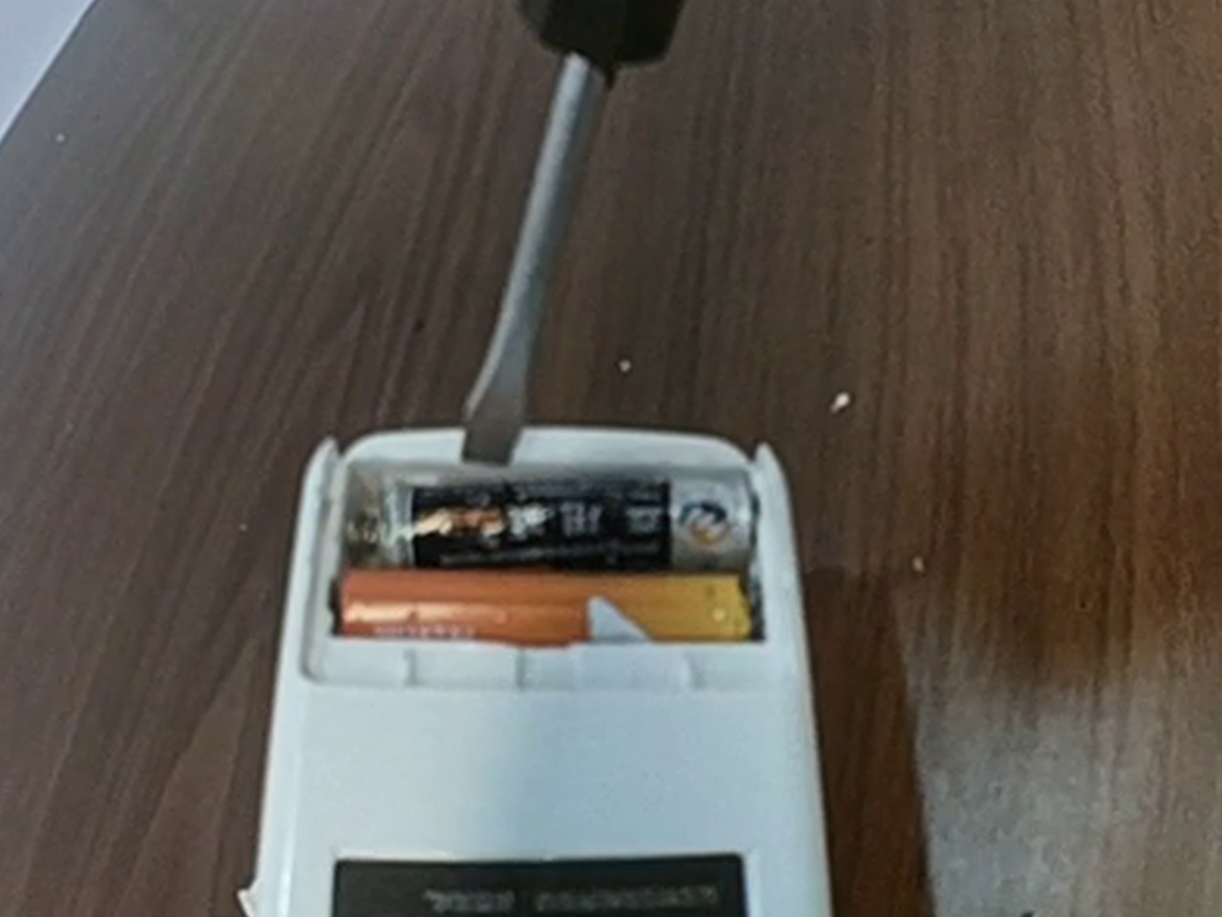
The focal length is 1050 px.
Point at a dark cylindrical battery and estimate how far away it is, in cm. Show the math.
Location: (550, 513)
Edges: (347, 516), (752, 520)
Size in the image = √((752 - 347)² + (520 - 516)²) = 405 px
Physical size ≈ 4.6 cm
Depth = focal length × physical size / size in the image = 1050 × 4.6 / 405 = 11.9 cm
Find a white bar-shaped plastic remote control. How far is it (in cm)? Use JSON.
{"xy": [550, 803], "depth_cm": 9.2}
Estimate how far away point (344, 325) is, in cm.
23.9
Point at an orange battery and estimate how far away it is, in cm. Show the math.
Location: (503, 606)
Edges: (340, 603), (749, 612)
Size in the image = √((749 - 340)² + (612 - 603)²) = 409 px
Physical size ≈ 4.3 cm
Depth = focal length × physical size / size in the image = 1050 × 4.3 / 409 = 11.0 cm
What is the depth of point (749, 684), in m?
0.10
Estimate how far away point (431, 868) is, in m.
0.09
